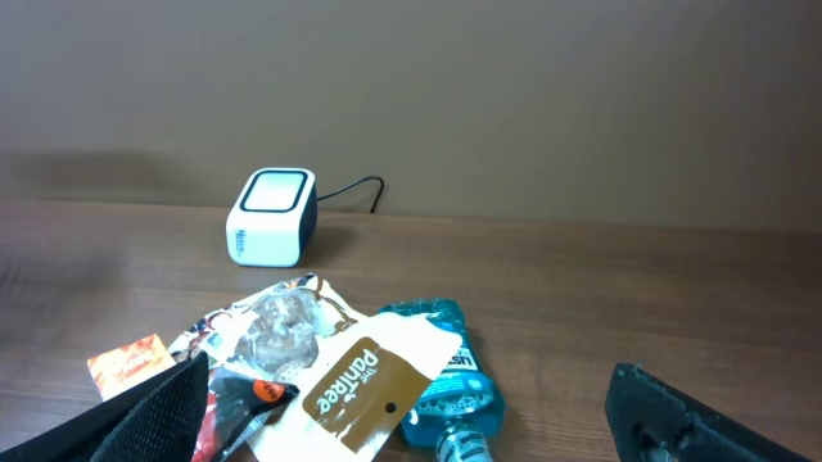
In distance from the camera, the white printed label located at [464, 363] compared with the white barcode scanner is closer.
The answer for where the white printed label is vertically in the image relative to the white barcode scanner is down.
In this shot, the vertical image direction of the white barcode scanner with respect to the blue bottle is up.
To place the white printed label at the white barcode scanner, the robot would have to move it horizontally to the left in the image.
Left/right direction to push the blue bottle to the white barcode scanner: left.
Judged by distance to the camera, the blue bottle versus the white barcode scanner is closer.
